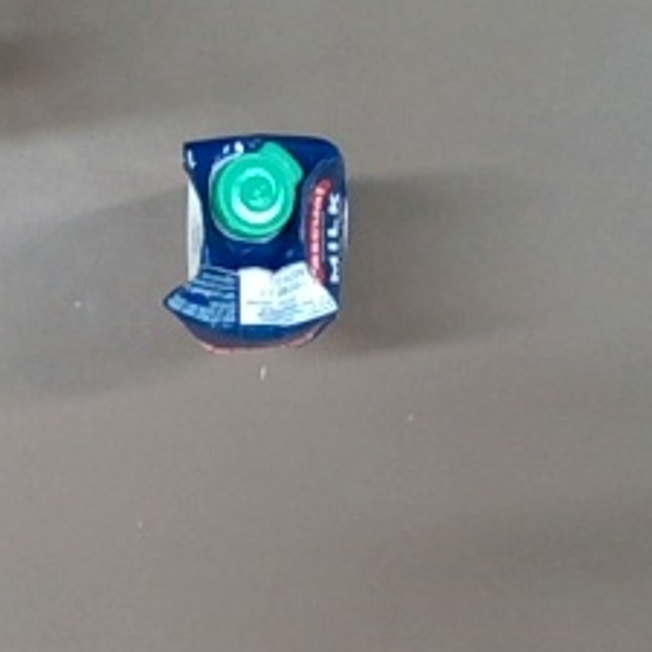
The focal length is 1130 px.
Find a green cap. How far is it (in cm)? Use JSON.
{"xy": [250, 186], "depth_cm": 41.7}
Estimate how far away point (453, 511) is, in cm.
63.7
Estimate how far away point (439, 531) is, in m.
0.64
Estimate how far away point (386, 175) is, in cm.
60.7
